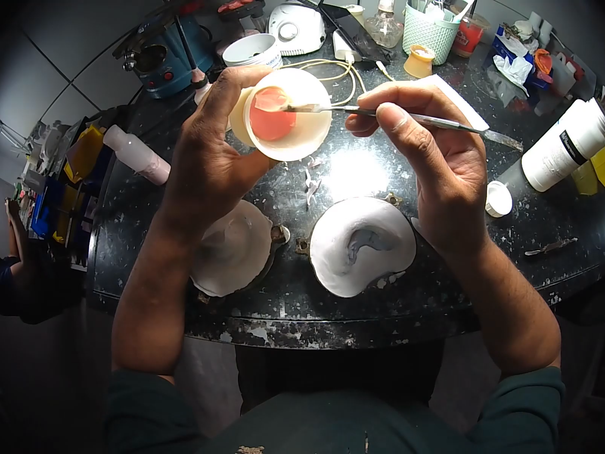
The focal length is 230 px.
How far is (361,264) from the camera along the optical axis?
213 millimetres

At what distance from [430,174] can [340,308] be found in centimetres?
16.6

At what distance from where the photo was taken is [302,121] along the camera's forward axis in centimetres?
17.2

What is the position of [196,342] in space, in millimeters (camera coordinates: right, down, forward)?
(-532, 571, 974)

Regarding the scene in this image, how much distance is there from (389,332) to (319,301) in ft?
0.27

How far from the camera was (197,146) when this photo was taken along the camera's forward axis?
5.59 inches

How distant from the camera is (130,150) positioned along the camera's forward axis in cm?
22.8

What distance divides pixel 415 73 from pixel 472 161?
0.932ft

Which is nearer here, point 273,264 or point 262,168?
point 262,168

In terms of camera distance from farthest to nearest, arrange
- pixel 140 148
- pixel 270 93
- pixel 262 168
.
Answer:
pixel 140 148 → pixel 262 168 → pixel 270 93

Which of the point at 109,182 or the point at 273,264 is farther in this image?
the point at 109,182

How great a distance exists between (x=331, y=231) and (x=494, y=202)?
209 mm

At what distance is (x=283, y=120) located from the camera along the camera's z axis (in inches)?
6.55

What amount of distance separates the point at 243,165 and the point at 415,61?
13.17 inches

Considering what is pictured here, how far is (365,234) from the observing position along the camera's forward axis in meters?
0.22

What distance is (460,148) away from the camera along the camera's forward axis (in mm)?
117

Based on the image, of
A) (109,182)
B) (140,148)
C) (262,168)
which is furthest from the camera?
(109,182)

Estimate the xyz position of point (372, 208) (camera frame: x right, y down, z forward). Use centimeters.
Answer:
(6.9, -1.9, 22.3)

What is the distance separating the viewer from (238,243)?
0.765 ft

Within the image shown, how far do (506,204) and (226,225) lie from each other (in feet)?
1.10

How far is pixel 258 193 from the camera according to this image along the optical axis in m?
0.28

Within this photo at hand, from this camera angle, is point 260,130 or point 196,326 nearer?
point 260,130

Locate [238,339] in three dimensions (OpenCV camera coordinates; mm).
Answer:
(-73, 127, 235)
